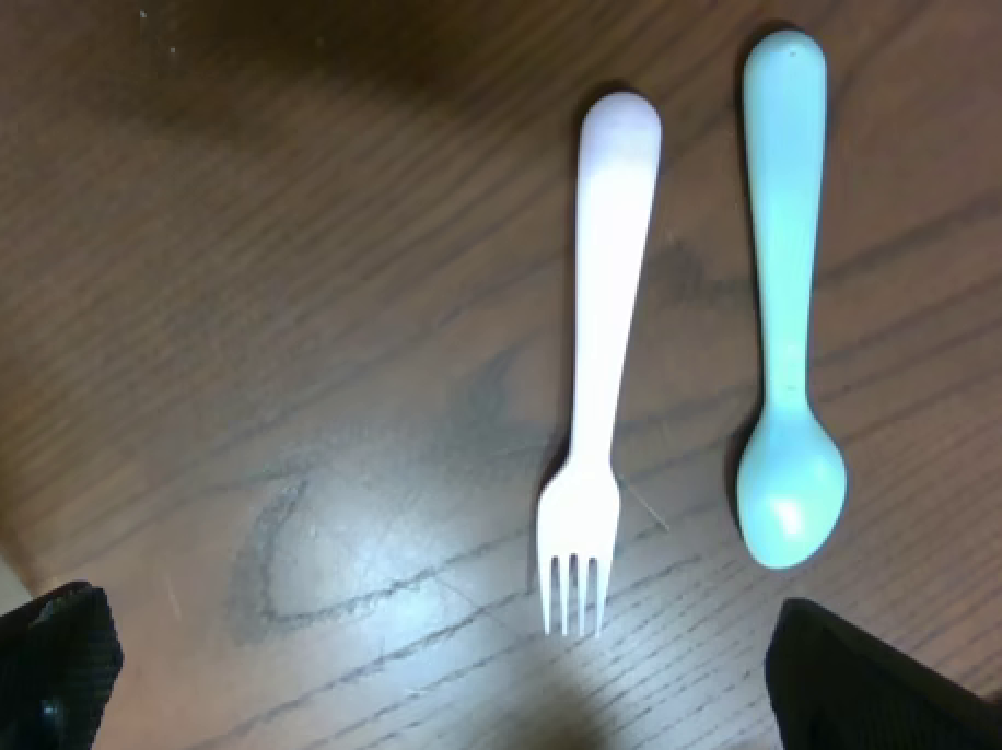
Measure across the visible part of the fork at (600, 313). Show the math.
Actual size ≈ 16.6 cm
Edge pixels: (564, 632), (626, 92)
Size in the image = √((626 - 564)² + (632 - 92)²) = 544 px
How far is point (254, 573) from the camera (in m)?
0.228
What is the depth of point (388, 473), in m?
0.220
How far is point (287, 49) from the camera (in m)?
0.190
